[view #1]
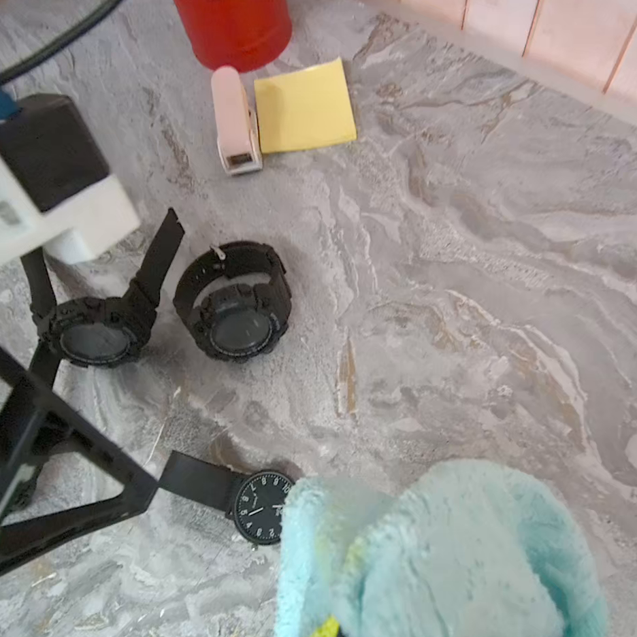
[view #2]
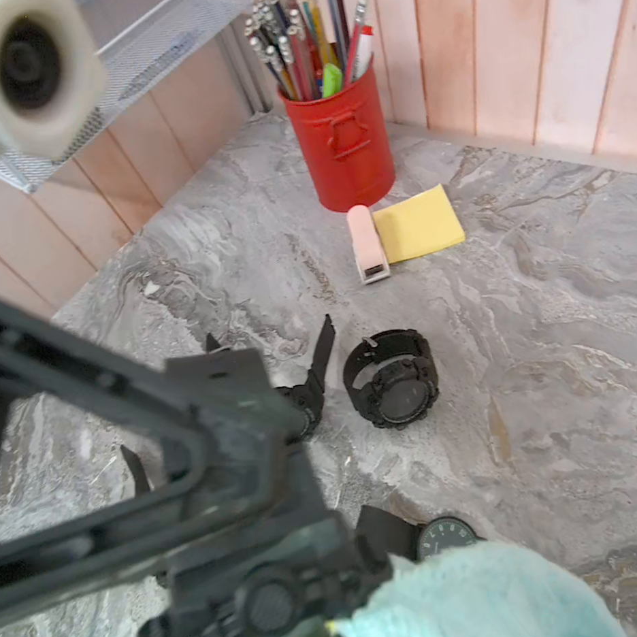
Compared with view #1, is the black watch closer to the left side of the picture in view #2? No.
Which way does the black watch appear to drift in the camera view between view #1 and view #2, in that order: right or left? Right.
